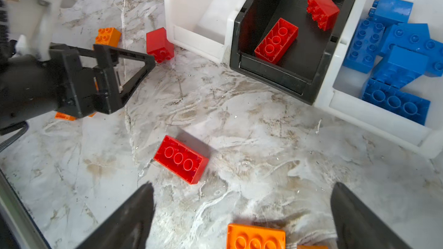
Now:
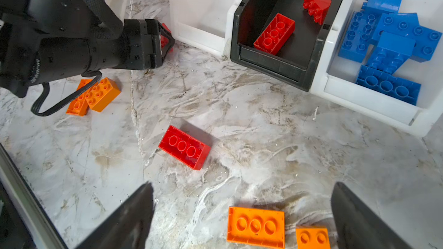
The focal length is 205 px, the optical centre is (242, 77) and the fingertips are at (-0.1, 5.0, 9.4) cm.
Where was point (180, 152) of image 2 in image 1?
[176, 164]
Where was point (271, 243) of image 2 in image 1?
out of view
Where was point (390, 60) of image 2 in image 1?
[399, 76]
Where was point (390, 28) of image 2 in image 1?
[400, 42]
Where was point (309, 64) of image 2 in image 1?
[314, 78]
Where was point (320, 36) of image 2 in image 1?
[327, 50]
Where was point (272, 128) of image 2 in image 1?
[273, 141]
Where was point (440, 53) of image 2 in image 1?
out of view
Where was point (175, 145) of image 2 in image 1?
[172, 157]
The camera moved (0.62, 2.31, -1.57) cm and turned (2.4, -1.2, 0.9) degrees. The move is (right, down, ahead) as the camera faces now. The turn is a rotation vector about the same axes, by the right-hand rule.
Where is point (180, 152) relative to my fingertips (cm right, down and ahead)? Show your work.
Same point in image 1: (176, 164)
Lens distortion: small
Corrected for the turn = (176, 164) rotated by (-2.4, 1.2, -0.9) degrees = (181, 175)
Disparity in y = 175 − 152 = 23 px
Pixels from centre = 175 − 77 = 98 px
Depth = (focal length × move down − pixels from centre × move ahead) / disparity = (205 × 2.31 − 98 × (-1.57)) / 23 = (473.55 − (-153.86)) / 23 = 627.41 / 23 = 27.3 cm
Right of the camera ≈ -8.3 cm
Down from the camera ≈ 9.3 cm
Offset = (right, down, depth) − fingertips = (-8.3, 9.3, 27.3) − (-0.1, 5.0, 9.4) = (-8.2, 4.3, 17.9) cm
Would the fingertips close on that exact spot? no
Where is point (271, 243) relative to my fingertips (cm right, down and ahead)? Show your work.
Same point in image 1: out of view, so can't triangulate
Depth by eye ≈ 22.0 cm
Right of the camera ≈ 3.1 cm
Down from the camera ≈ 16.7 cm
Offset = (right, down, depth) − fingertips = (3.1, 16.7, 22.0) − (-0.1, 5.0, 9.4) = (3.2, 11.7, 12.6) cm
Would the fingertips close on that exact spot? no
